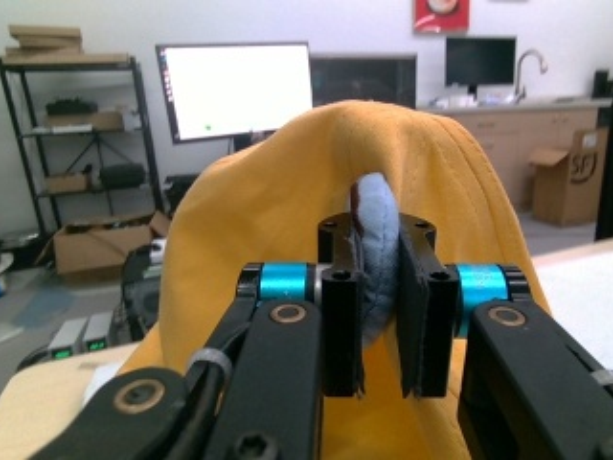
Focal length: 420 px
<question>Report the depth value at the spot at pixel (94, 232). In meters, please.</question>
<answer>Approx. 2.37 m.</answer>
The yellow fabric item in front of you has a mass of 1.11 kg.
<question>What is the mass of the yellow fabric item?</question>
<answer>1.11 kg</answer>
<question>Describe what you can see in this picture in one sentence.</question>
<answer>A black gripper with blue bands holds a grey-blue piece of a yellow fabric item above a table, in a room with monitors, a metal shelf, cardboard boxes and a sink.</answer>
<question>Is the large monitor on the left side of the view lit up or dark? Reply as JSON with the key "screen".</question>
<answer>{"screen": "lit up"}</answer>
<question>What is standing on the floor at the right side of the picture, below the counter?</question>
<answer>It is a cardboard box with dark lettering on its side.</answer>
